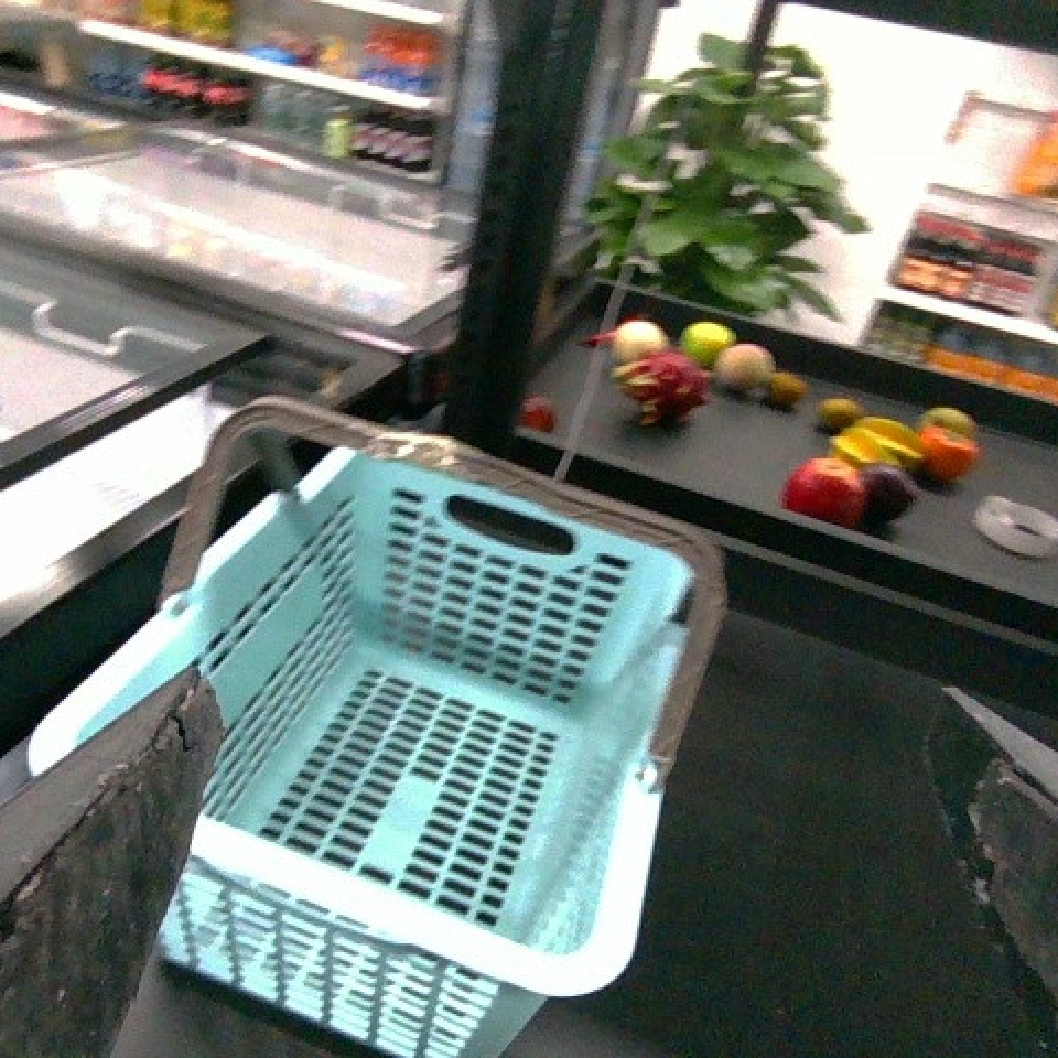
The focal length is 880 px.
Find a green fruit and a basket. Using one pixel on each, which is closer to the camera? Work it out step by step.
Green fruit: at (706, 340), depth ≈ 149.2 cm
Basket: at (450, 649), depth ≈ 74.4 cm
Comparison: 74.4 < 149.2
Answer: basket
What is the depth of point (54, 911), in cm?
7.1
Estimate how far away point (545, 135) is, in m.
0.822
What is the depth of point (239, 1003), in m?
0.489
